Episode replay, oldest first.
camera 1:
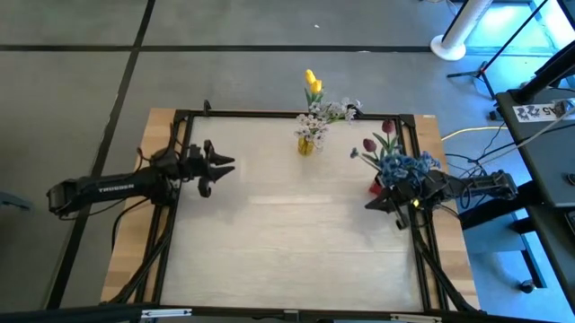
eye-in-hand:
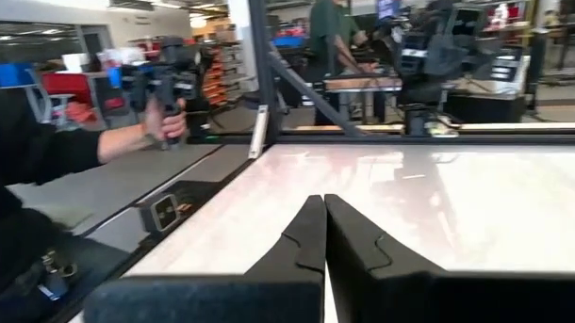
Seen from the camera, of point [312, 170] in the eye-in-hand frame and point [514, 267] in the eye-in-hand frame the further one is point [312, 170] in the eye-in-hand frame.
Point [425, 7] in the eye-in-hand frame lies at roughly five hundred thirty-seven millimetres from the camera.
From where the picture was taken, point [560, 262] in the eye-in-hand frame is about three hundred twenty-six millimetres away.
